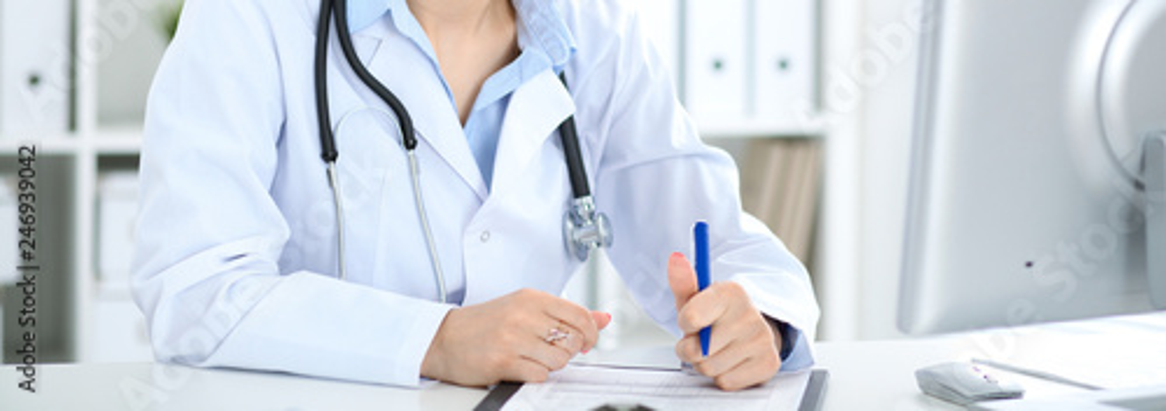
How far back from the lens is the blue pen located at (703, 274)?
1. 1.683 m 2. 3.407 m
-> 1.
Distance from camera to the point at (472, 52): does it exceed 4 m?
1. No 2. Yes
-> 1.
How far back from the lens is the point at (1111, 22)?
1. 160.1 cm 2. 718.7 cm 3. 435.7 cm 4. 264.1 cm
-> 1.
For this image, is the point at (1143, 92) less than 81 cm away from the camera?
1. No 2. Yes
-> 1.
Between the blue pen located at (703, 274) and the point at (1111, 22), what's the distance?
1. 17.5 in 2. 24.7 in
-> 1.
